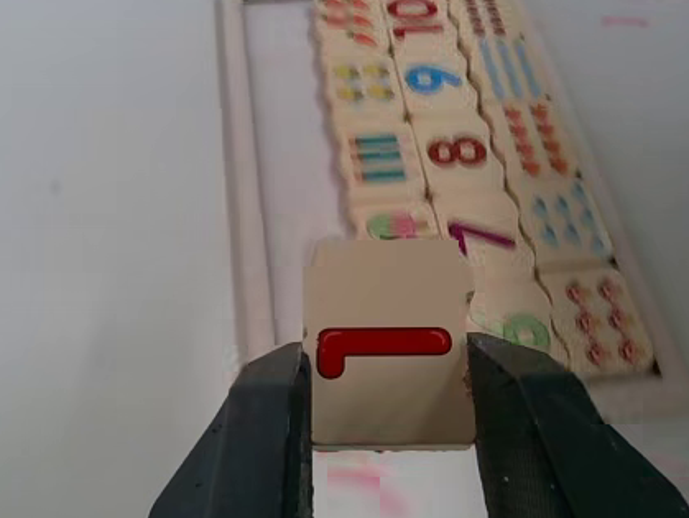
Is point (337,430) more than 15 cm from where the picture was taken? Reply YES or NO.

NO

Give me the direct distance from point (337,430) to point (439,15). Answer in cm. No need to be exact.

22 cm

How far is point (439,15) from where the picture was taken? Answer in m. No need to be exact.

0.27 m

